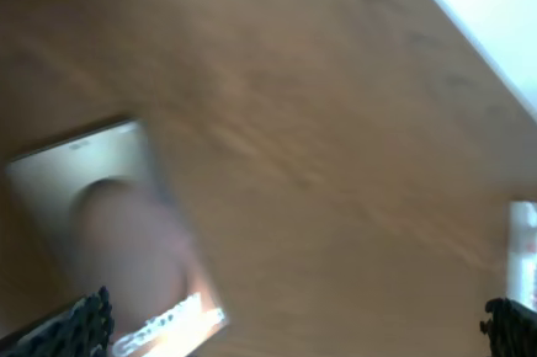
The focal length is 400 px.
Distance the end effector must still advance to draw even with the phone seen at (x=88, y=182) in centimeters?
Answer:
about 14.3 centimeters
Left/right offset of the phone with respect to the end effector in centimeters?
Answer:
13.2 centimeters to the left
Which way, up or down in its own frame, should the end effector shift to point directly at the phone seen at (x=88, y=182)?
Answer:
down
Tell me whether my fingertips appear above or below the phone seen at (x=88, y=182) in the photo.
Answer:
below
